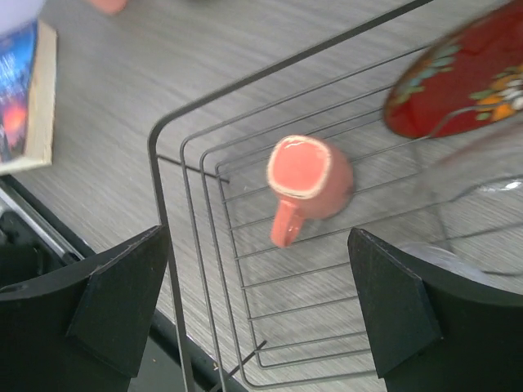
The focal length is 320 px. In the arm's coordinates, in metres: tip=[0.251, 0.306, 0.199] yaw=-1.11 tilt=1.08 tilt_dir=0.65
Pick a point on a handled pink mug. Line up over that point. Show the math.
Handled pink mug: at (309, 173)
Where the gripper would land: (319, 244)
Gap right in the image: about 0.012 m (measured in the arm's xy plane; from this camera angle, the point appears left of the landing spot)
Gap up in the image: about 0.044 m
Image right, in the arm's axes = (cos(yaw), sin(yaw)) = (cos(-1.11), sin(-1.11)) = (0.445, -0.896)
Image up, in the arm's axes = (-sin(yaw), cos(yaw)) = (0.896, 0.445)
Move = gap right * image right + gap up * image up = 0.012 * (0.445, -0.896) + 0.044 * (0.896, 0.445) = (0.045, 0.009) m
New position = tip + move = (0.251, 0.306) + (0.045, 0.009) = (0.296, 0.315) m
Distance to move = sqrt(0.045^2 + 0.009^2) = 0.046 m
Lined up before the move (within 0.02 m)? 0.046 >= 0.02, so no
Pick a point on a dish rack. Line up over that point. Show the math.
Dish rack: at (239, 204)
Where the gripper would land: (319, 244)
Gap right in the image: about -0.086 m
Gap up in the image: about 0.044 m
Image right, in the arm's axes = (cos(yaw), sin(yaw)) = (cos(-1.11), sin(-1.11)) = (0.445, -0.896)
Image up, in the arm's axes = (-sin(yaw), cos(yaw)) = (0.896, 0.445)
Move = gap right * image right + gap up * image up = -0.086 * (0.445, -0.896) + 0.044 * (0.896, 0.445) = (0.001, 0.097) m
New position = tip + move = (0.251, 0.306) + (0.001, 0.097) = (0.252, 0.403) m
Distance to move = sqrt(0.001^2 + 0.097^2) = 0.097 m
Lined up before the move (within 0.02 m)? 0.097 >= 0.02, so no
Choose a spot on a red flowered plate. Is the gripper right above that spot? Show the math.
Red flowered plate: at (472, 69)
Where the gripper would land: (319, 244)
Gap right in the image: about 0.123 m
Gap up in the image: about 0.117 m
Image right, in the arm's axes = (cos(yaw), sin(yaw)) = (cos(-1.11), sin(-1.11)) = (0.445, -0.896)
Image up, in the arm's axes = (-sin(yaw), cos(yaw)) = (0.896, 0.445)
Move = gap right * image right + gap up * image up = 0.123 * (0.445, -0.896) + 0.117 * (0.896, 0.445) = (0.160, -0.058) m
New position = tip + move = (0.251, 0.306) + (0.160, -0.058) = (0.411, 0.248) m
Distance to move = sqrt(0.160^2 + (-0.058)^2) = 0.170 m
Lined up (within 0.02 m)? 0.170 >= 0.02, so no
